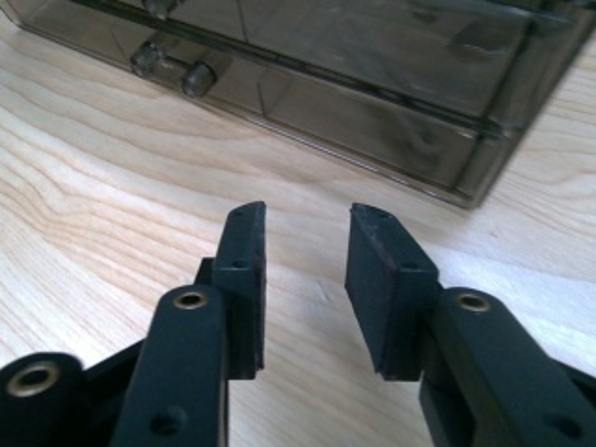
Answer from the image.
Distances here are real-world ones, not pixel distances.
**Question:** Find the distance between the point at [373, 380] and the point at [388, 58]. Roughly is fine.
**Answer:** Approximately 0.09 meters.

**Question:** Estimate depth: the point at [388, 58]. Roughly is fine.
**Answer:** Close to 0.10 meters.

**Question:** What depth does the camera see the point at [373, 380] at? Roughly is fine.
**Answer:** That's 0.12 meters.

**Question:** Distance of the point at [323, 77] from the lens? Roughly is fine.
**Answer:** Roughly 0.12 meters.

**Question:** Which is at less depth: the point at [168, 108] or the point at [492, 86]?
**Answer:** Should be the point at [492, 86].

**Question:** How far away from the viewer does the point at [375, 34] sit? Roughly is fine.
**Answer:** Close to 0.10 meters.

